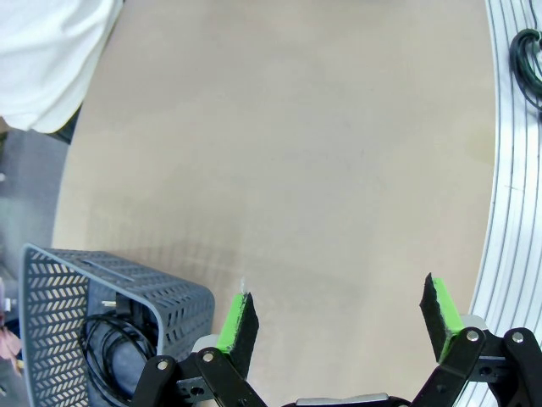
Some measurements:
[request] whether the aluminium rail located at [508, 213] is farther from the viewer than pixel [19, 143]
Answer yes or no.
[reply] No.
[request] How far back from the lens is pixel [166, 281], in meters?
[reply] 0.321 meters.
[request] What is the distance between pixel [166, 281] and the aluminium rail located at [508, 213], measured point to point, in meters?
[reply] 0.398 meters.
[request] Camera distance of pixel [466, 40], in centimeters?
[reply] 30.1 centimeters.
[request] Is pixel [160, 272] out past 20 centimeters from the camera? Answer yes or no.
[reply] Yes.
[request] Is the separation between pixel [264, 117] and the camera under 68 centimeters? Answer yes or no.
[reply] Yes.
